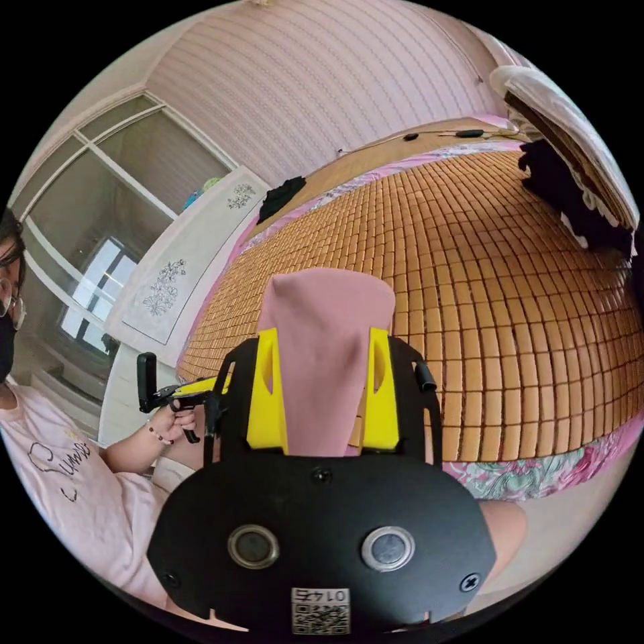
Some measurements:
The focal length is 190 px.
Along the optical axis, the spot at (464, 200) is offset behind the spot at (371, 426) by 28.1 cm.
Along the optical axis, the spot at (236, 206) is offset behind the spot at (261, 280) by 66.6 cm.
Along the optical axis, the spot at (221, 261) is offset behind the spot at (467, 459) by 123.6 cm.
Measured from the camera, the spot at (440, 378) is 23.2 cm away.
